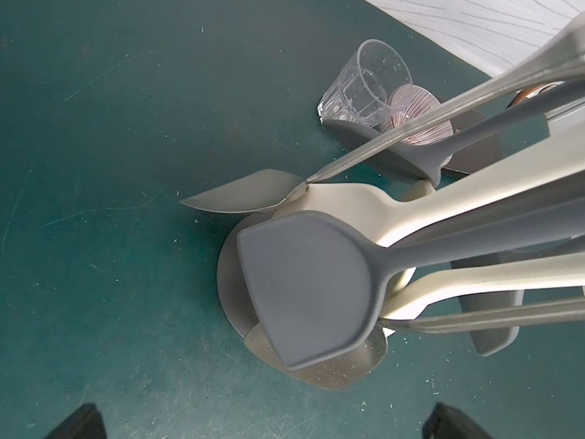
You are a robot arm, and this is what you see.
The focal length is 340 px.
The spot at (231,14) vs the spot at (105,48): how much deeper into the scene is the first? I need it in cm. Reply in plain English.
Estimated 9.3 centimeters.

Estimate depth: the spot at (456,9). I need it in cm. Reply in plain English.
It's roughly 61.6 centimeters from the lens.

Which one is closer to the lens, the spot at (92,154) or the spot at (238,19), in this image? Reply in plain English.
Looks like the spot at (92,154).

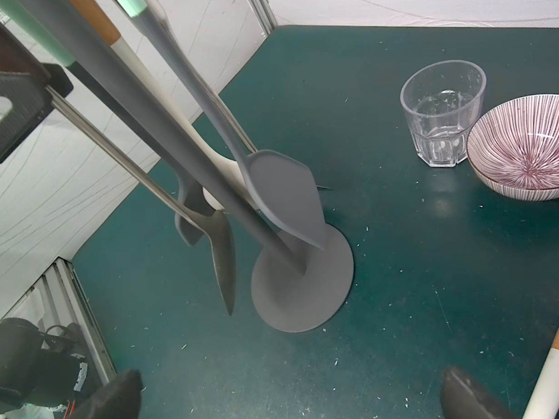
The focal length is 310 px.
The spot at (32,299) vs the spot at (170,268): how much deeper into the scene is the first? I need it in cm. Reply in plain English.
Estimated 11.6 centimeters.

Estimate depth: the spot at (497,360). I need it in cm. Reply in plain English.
It's roughly 26.1 centimeters from the lens.

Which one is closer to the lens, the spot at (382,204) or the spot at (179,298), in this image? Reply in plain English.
Looks like the spot at (382,204).

